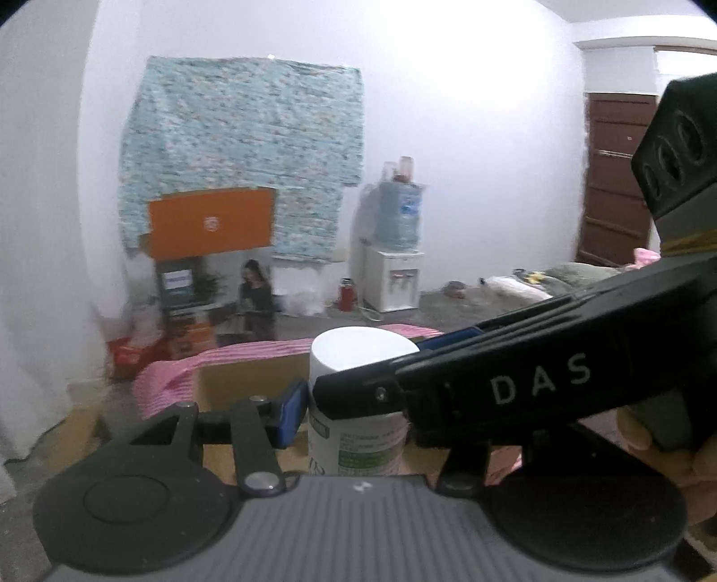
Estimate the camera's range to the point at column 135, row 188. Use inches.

54.6 in

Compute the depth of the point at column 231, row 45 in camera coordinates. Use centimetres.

131.2 cm

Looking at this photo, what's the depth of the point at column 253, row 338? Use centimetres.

125.7 cm

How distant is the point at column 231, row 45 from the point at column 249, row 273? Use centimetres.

134.5 cm

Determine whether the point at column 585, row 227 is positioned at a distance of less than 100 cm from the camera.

No

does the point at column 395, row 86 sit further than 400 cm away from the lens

No

